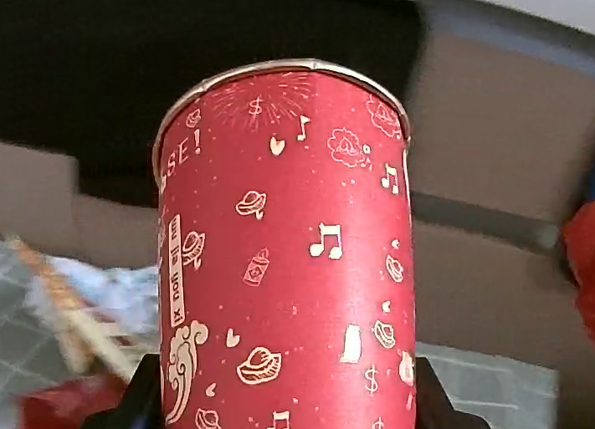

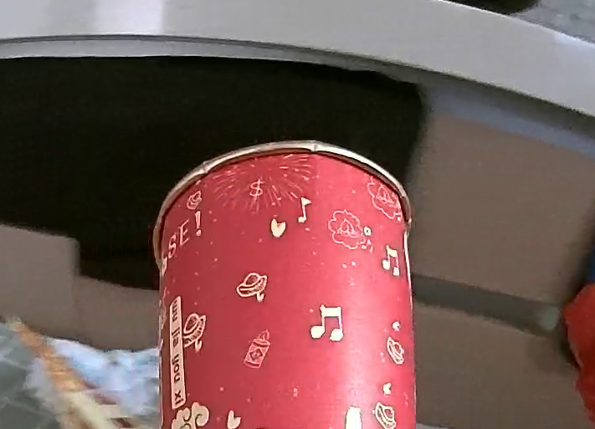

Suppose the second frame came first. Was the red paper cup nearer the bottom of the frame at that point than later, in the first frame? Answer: yes
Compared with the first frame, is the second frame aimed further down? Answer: no
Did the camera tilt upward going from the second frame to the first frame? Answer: no
